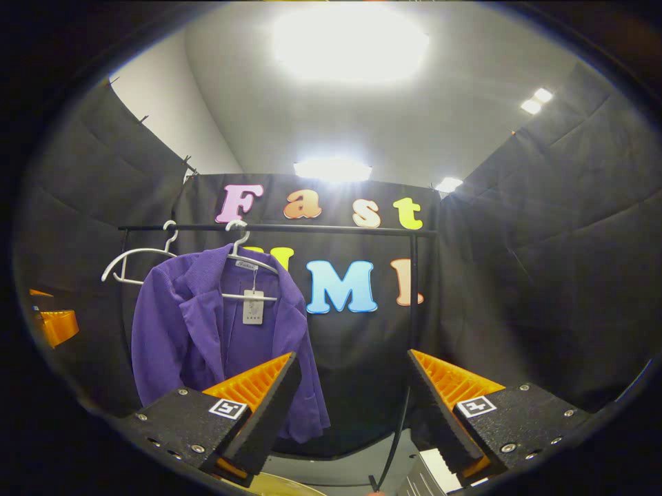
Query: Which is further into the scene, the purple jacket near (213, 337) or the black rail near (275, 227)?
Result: black rail
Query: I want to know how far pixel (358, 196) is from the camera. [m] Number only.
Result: 1.378
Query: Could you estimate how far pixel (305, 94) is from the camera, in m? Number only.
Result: 1.748
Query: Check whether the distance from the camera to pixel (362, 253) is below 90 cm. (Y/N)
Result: N
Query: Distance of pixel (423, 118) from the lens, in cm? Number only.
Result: 200.5
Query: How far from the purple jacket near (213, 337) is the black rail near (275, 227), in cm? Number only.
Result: 29.7
